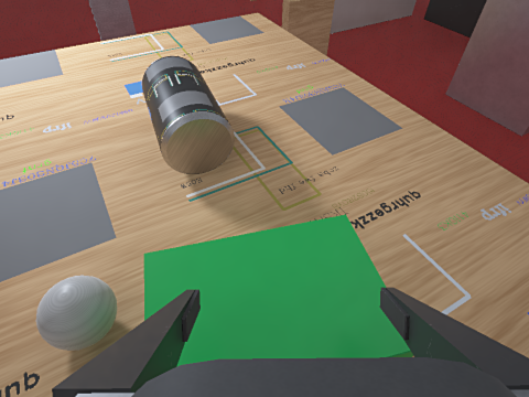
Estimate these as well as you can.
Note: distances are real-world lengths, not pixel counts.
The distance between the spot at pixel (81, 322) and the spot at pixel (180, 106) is 177 mm.
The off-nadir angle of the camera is 44 degrees.
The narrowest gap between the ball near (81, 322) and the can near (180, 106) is 116 mm.
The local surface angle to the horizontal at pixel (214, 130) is 90 degrees.
